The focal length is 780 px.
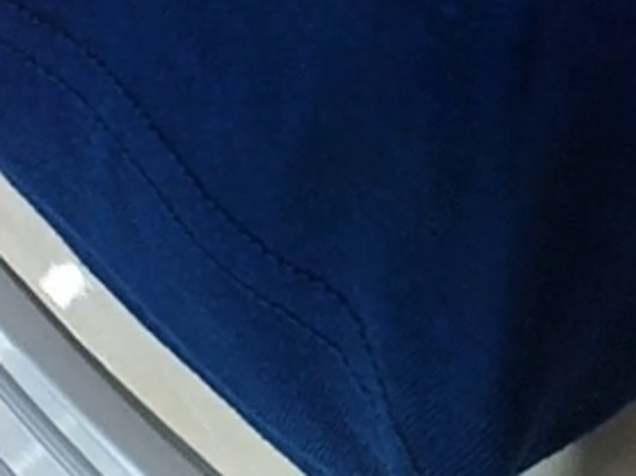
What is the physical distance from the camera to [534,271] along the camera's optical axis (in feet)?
0.244

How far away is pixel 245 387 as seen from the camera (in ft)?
0.341

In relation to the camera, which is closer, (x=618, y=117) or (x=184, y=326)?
(x=618, y=117)

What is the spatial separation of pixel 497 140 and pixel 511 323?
18 millimetres

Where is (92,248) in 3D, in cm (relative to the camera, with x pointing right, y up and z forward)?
(-3.4, -0.2, 11.7)

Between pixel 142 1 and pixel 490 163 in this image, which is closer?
pixel 490 163

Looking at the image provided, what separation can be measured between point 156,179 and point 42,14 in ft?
0.102

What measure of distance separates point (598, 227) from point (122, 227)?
0.067 meters

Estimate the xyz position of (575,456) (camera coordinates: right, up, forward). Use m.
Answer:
(0.030, -0.027, 0.088)

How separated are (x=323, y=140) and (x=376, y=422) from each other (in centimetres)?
3.3

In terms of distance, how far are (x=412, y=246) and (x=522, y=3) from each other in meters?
0.028

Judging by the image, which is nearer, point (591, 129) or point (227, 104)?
point (591, 129)

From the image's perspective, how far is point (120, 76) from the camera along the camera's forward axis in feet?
0.336

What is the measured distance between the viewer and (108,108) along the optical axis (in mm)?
105

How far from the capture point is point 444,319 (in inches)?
3.17

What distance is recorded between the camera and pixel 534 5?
0.223 ft

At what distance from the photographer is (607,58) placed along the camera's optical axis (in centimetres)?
6.6

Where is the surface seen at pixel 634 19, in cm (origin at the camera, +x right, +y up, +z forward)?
(2.8, 1.9, 6.3)

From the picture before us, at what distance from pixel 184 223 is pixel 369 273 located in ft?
0.095

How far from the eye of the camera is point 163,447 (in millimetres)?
130

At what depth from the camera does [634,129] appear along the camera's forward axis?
0.066m
